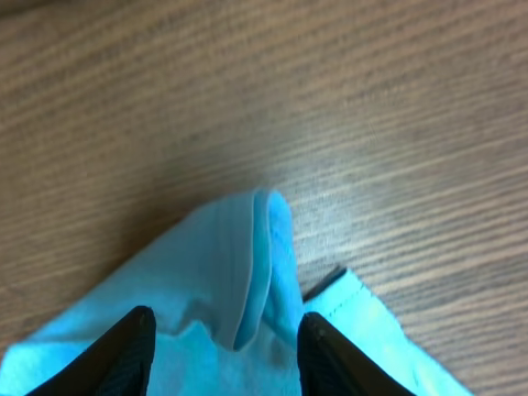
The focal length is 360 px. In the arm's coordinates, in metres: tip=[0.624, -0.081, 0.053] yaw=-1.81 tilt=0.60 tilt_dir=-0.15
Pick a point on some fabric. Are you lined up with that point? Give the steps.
Fabric: at (211, 275)
Where the gripper would land if it went straight down: (232, 305)
Offset right in the picture ≈ -0.008 m
Offset up in the picture ≈ 0.010 m
Picture right, in the arm's axes = (cos(yaw), sin(yaw)) = (cos(-1.81), sin(-1.81)) = (-0.237, -0.972)
Picture up, in the arm's axes = (-sin(yaw), cos(yaw)) = (0.972, -0.237)
Move = offset right × picture right + offset up × picture up = -0.008 × (-0.237, -0.972) + 0.010 × (0.972, -0.237) = (0.012, 0.005) m
Goal = tip + move = (0.624, -0.081) + (0.012, 0.005) = (0.636, -0.076) m
Length of the move = √(0.012² + 0.005²) = 0.013 m
Lined up (within 0.02 m)? 0.013 < 0.02, so yes
